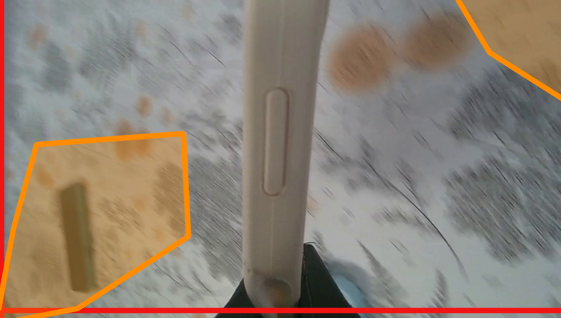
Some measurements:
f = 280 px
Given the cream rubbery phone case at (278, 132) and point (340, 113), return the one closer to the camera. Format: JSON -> {"value": "cream rubbery phone case at (278, 132)"}
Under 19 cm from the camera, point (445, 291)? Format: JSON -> {"value": true}
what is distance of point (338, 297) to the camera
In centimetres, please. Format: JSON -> {"value_cm": 6.0}
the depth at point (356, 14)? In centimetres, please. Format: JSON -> {"value_cm": 17.0}
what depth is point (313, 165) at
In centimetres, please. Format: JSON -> {"value_cm": 18.8}
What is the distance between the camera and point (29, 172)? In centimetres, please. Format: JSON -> {"value_cm": 52.1}
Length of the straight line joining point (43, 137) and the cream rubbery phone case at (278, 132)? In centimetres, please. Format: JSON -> {"value_cm": 58.9}
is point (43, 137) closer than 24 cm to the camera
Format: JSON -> {"value": false}
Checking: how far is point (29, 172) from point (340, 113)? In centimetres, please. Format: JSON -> {"value_cm": 61.2}
